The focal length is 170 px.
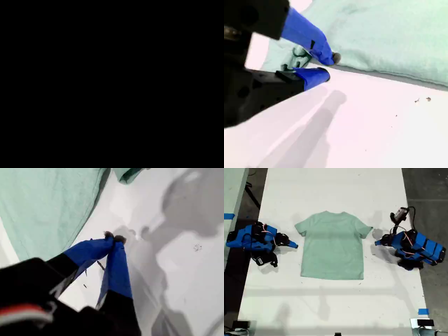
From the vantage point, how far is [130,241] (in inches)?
7.30

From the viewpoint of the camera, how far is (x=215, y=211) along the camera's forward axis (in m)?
0.14

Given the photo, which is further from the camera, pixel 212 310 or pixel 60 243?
pixel 60 243

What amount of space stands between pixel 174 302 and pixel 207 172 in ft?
0.38

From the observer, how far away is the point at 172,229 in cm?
16.3

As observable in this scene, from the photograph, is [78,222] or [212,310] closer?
[212,310]

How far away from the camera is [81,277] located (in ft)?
0.75

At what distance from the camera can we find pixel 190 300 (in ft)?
0.52

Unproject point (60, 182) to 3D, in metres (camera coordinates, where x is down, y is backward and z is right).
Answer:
(-0.093, -0.234, -0.069)

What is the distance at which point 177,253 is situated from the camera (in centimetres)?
16.2

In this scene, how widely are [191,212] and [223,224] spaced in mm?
26

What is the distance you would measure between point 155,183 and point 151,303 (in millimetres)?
118

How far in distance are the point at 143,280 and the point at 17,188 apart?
25.6 cm

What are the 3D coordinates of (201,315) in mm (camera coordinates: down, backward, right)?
(55, -155, 78)

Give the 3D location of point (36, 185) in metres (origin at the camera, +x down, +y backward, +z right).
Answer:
(-0.100, -0.261, -0.113)

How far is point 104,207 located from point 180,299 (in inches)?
4.92

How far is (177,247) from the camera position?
16.1cm

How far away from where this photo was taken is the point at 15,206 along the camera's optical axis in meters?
0.30

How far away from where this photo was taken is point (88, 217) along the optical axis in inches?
8.44

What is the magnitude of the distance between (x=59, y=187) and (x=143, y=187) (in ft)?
0.40
